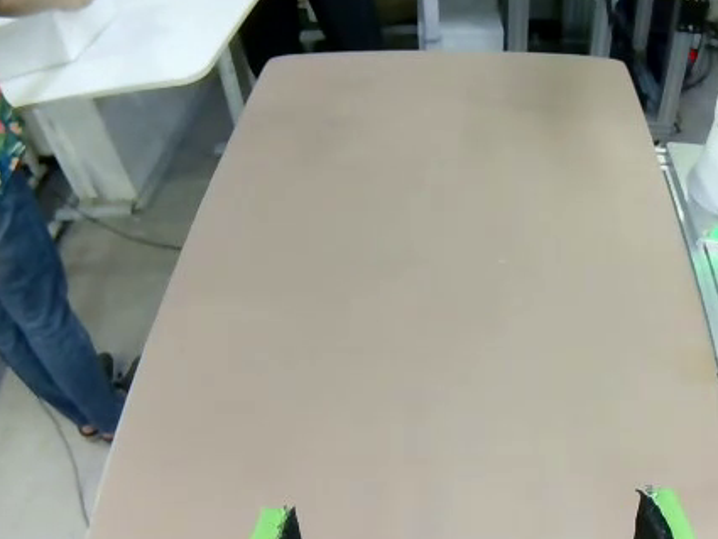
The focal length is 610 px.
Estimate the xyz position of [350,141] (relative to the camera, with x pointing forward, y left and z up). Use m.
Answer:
(0.847, 0.013, 0.180)

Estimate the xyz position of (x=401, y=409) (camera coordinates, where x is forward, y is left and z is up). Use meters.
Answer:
(0.562, -0.039, -0.131)

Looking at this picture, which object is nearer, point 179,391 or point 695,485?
point 695,485

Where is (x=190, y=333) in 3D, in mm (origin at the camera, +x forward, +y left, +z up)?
(655, 186, -68)

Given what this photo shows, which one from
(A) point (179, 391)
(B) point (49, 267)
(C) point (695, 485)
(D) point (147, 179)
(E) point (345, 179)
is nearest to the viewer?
(C) point (695, 485)

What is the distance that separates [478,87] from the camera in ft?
2.99

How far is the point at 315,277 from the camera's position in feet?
2.25

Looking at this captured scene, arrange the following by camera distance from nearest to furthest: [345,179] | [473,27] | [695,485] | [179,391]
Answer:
1. [695,485]
2. [179,391]
3. [345,179]
4. [473,27]

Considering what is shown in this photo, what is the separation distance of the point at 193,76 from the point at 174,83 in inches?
1.47

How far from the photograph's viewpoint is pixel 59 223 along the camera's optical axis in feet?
7.55

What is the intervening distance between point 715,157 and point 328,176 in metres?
0.59

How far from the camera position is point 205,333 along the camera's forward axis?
652 mm

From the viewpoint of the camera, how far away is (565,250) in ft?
2.20

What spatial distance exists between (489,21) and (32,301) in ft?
5.93

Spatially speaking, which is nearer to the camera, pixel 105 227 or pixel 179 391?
pixel 179 391

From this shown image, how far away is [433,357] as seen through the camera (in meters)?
0.60

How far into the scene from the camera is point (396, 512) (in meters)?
0.49

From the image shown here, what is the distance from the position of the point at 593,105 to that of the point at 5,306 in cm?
116.5

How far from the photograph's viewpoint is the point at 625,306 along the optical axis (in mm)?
608

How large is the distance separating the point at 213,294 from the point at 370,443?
0.863ft

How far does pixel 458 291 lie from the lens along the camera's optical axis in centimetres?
64.7

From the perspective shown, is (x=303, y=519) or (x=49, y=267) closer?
(x=303, y=519)

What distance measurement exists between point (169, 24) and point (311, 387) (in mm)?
1010
